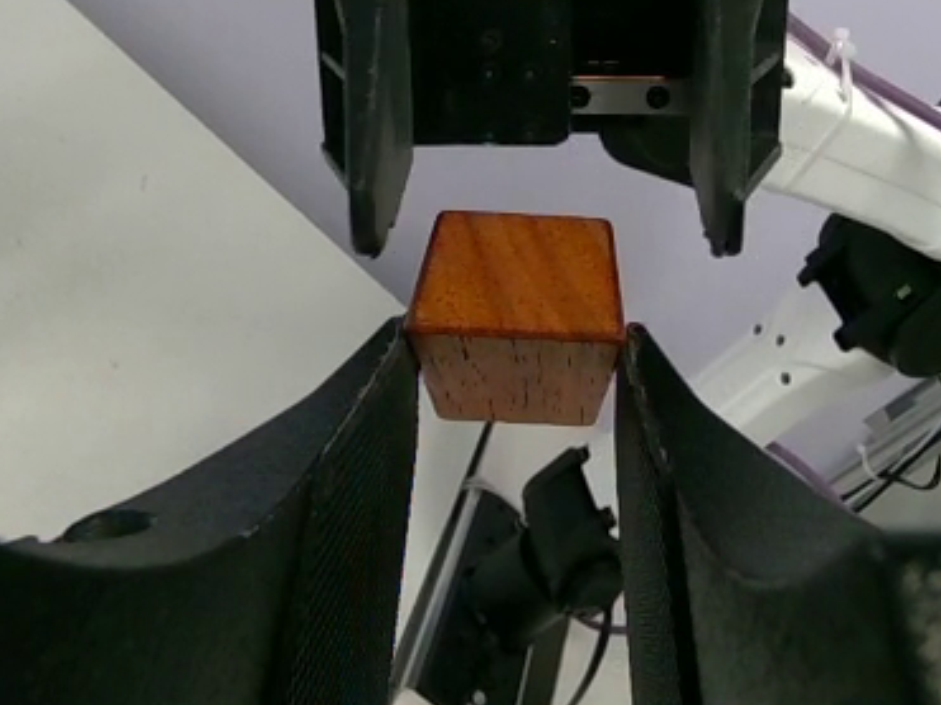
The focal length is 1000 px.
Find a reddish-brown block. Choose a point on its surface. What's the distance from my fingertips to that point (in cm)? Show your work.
Where the fingertips would meet: at (514, 335), depth ≈ 14.9 cm
Reddish-brown block: at (516, 325), depth ≈ 13.5 cm
Ahead = object depth − fingertip depth = 13.5 − 14.9 = -1.4 cm
Right of the fingertips ≈ 0.1 cm
Down from the fingertips ≈ -0.3 cm
Straight-line distance = √(ahead² + right² + down²) = √((-1.4)² + 0.1² + (-0.3)²) = 1.4 cm
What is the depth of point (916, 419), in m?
0.908
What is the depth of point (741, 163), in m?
0.184
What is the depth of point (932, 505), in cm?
95.2
